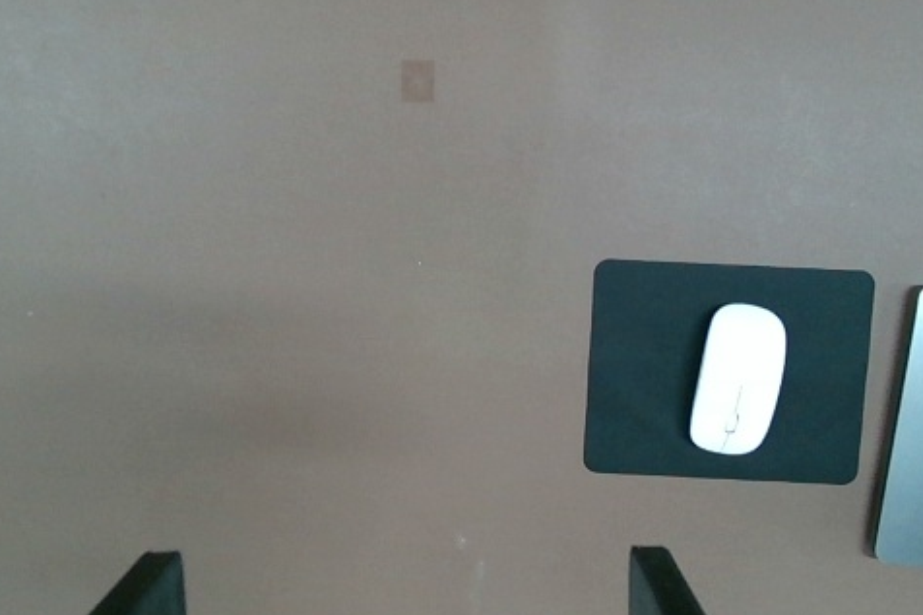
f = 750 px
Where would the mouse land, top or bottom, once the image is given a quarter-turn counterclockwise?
Top.
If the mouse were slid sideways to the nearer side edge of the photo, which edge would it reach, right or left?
Right.
